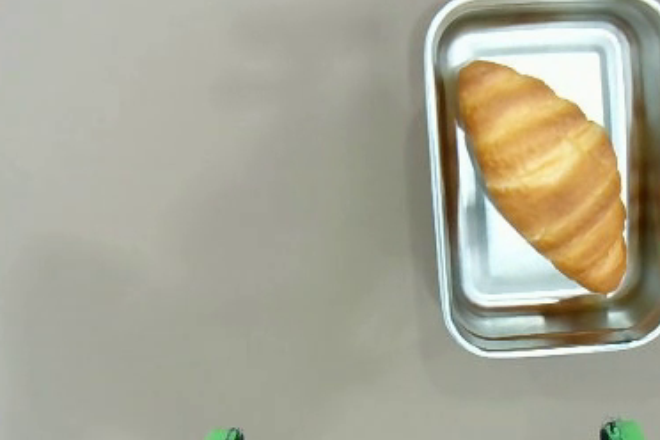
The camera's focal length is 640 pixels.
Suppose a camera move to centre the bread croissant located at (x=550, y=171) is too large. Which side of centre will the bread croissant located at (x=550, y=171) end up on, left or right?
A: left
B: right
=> A
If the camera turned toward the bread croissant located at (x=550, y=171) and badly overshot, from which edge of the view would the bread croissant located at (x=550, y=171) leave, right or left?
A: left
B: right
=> A
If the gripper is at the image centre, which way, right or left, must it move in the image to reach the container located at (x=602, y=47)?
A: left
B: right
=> B
